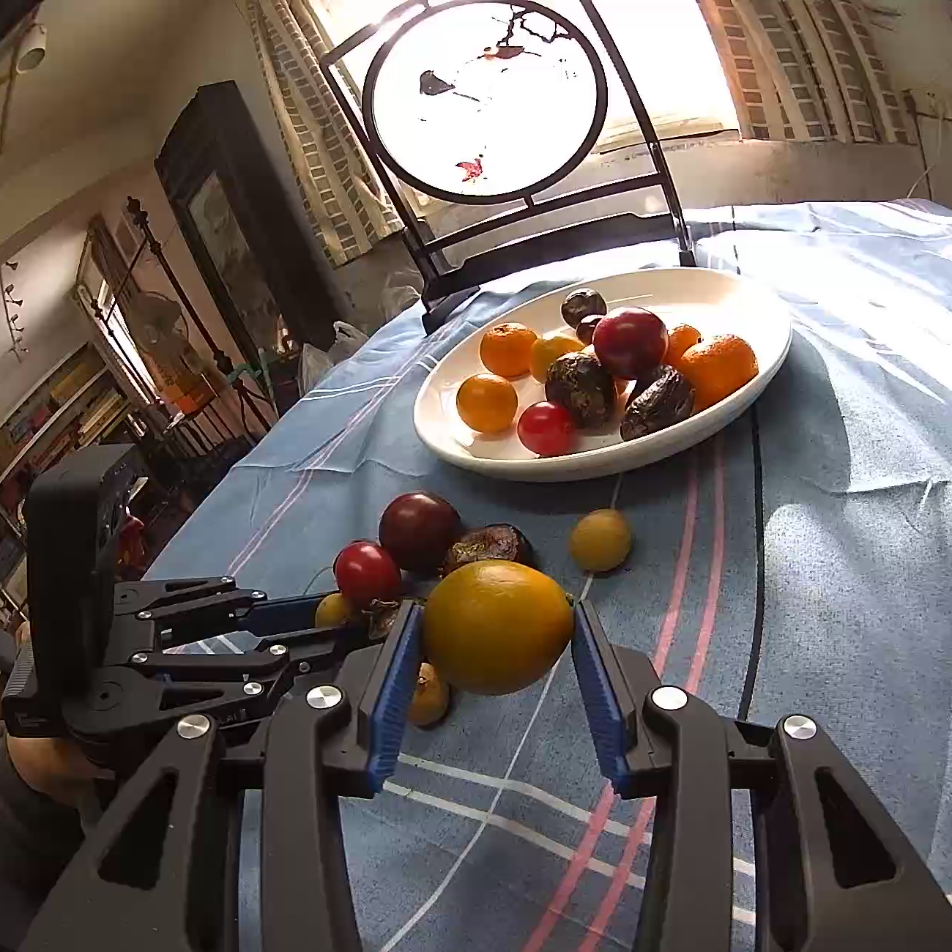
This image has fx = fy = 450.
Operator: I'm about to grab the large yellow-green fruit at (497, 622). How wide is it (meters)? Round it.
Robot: 0.04 m
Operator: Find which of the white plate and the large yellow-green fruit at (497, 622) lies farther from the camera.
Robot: The white plate
